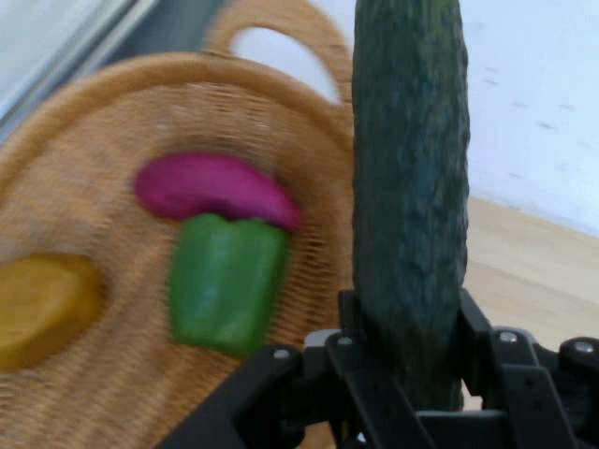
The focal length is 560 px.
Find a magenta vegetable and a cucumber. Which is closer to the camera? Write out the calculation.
Magenta vegetable: pixel (182, 186), depth ≈ 36.5 cm
Cucumber: pixel (410, 56), depth ≈ 14.8 cm
Comparison: 14.8 < 36.5
Closer: cucumber
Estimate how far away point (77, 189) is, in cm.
39.6
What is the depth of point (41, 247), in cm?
38.7
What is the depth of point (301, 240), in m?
0.396
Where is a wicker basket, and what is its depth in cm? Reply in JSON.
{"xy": [119, 385], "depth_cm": 37.3}
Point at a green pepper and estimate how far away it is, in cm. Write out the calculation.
Location: (227, 262)
Opposite edges: (211, 348), (237, 222)
Size in pixels = √((237 − 211)² + (348 − 222)²) = 129 px
Physical size ≈ 7.5 cm
Distance from the camera = focal length × physical size / size in pixels = 560 × 7.5 / 129 = 32.6 cm
